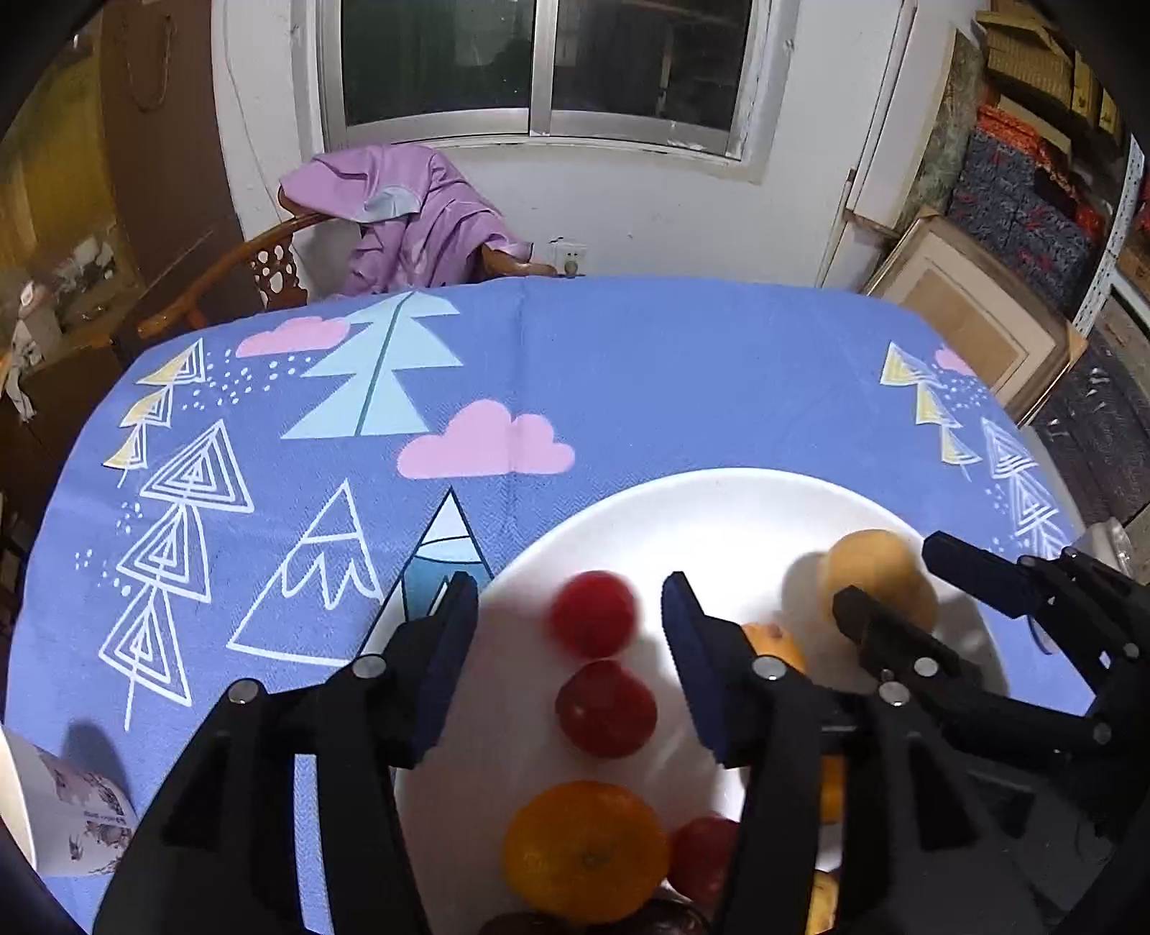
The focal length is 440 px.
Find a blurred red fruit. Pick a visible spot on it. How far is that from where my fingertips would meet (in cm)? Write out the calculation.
Where the fingertips would meet: at (567, 589), depth ≈ 13.1 cm
Blurred red fruit: at (594, 616), depth ≈ 14.2 cm
Ahead = object depth - fingertip depth = 14.2 - 13.1 = 1.1 cm
Right of the fingertips ≈ 0.9 cm
Down from the fingertips ≈ 1.2 cm
Straight-line distance = √(ahead² + right² + down²) = √(1.1² + 0.9² + 1.2²) = 1.9 cm
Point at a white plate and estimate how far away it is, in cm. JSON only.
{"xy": [755, 497], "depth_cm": 17.1}
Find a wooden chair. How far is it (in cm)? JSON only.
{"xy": [274, 267], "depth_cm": 65.5}
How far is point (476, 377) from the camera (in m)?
0.241
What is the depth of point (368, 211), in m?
0.637
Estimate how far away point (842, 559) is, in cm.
16.5
